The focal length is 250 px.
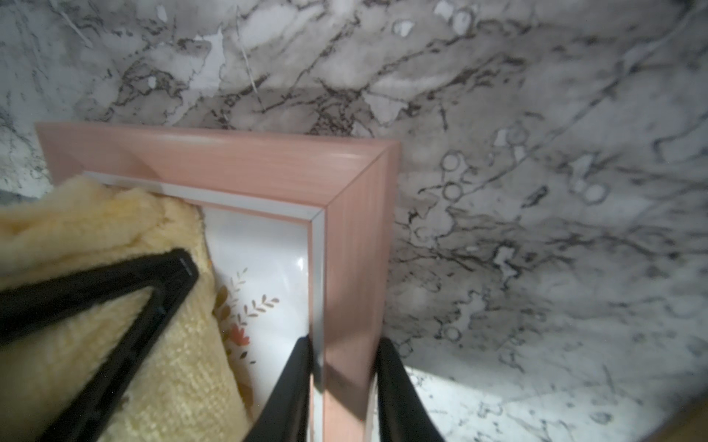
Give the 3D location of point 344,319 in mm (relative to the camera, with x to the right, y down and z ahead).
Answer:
(-1, 30, 77)

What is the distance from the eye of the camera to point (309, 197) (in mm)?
68

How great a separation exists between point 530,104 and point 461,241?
0.039 metres

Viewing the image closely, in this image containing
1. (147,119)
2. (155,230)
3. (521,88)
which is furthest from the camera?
(147,119)

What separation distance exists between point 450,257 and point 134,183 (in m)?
0.113

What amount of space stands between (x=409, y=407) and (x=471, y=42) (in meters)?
0.089

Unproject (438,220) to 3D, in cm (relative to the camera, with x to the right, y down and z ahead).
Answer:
(2.9, 0.1, 7.9)

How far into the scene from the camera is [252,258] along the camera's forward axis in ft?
0.326

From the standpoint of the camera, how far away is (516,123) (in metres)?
0.065

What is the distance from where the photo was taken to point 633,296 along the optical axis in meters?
0.067

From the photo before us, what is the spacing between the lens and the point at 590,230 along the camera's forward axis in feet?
0.217

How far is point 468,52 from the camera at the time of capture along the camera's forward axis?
6.5 cm

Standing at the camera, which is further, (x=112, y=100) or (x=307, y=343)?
(x=112, y=100)

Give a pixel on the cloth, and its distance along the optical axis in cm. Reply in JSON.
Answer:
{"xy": [76, 229], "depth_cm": 7.1}

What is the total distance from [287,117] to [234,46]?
29 mm

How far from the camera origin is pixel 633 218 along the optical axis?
63mm

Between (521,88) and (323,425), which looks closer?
(521,88)

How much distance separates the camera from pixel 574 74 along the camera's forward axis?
5.9 centimetres
